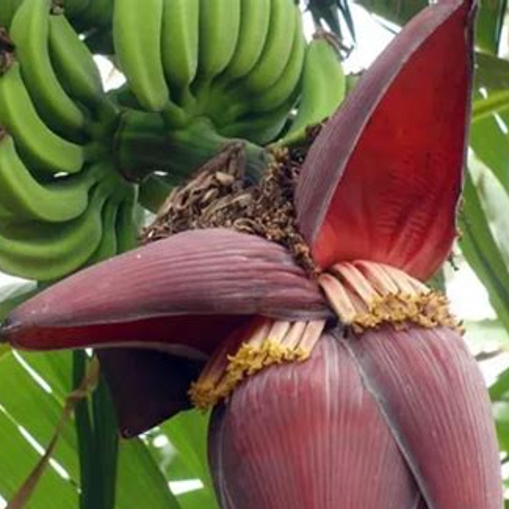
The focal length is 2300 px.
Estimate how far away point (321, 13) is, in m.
2.170
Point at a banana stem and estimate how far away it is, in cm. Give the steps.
Position in the image: (173, 148)
Opposite edges: (115, 141), (267, 155)
Span in the image = √((267 − 115)² + (155 − 141)²) = 153 px
Actual span ≈ 12.4 cm
Distance = focal length × actual span ÷ span in the image = 2300 × 12.4 ÷ 153 = 186.4 cm
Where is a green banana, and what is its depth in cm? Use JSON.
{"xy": [47, 245], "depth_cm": 189.6}
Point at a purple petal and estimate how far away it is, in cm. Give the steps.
Position in the image: (169, 295)
Opposite edges: (3, 326), (304, 273)
Span in the image = √((304 − 3)² + (326 − 273)²) = 306 px
Actual span ≈ 20.3 cm
Distance = focal length × actual span ÷ span in the image = 2300 × 20.3 ÷ 306 = 152.6 cm
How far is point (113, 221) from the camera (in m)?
1.976
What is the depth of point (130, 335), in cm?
158.9
